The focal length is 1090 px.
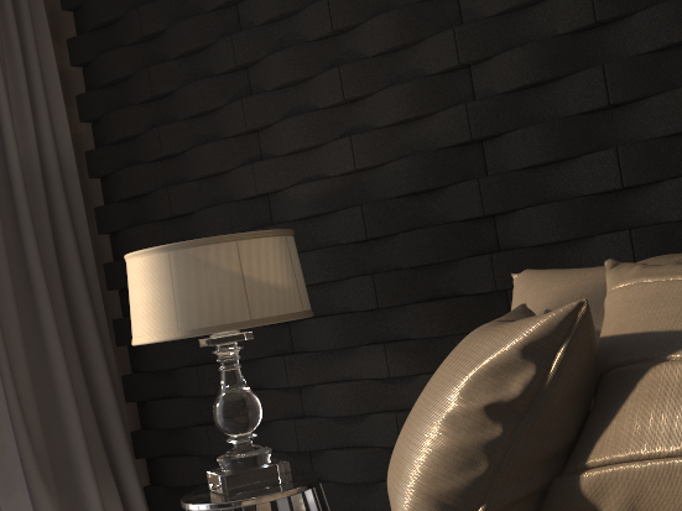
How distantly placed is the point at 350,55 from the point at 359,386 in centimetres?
95

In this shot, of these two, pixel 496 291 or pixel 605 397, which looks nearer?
pixel 605 397

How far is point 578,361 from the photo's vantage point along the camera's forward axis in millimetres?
1558

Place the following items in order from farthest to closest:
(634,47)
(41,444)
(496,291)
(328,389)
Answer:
1. (41,444)
2. (328,389)
3. (496,291)
4. (634,47)

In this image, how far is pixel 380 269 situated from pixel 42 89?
4.97ft

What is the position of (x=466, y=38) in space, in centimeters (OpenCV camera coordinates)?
(33, -56, 282)

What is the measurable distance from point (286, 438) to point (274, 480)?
0.63 meters

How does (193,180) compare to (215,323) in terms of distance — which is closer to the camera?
(215,323)

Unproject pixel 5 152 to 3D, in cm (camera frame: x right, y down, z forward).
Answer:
(-112, -34, 370)

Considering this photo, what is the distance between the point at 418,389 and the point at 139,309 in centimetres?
83

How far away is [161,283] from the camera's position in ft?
8.60

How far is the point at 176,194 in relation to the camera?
11.8ft

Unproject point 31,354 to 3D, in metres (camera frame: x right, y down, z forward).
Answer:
(-1.03, 0.33, 3.69)

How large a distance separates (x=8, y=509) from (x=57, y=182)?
113cm

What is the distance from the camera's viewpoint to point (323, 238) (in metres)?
3.24

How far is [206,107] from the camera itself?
136 inches

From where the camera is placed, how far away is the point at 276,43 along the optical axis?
3293mm

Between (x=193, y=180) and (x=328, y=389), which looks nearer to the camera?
(x=328, y=389)

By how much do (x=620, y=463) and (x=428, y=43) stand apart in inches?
65.8

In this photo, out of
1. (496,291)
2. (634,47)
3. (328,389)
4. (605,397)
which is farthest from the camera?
(328,389)

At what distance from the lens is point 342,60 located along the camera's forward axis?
3.15 meters

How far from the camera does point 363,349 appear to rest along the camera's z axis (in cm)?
315

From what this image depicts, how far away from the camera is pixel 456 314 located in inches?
115
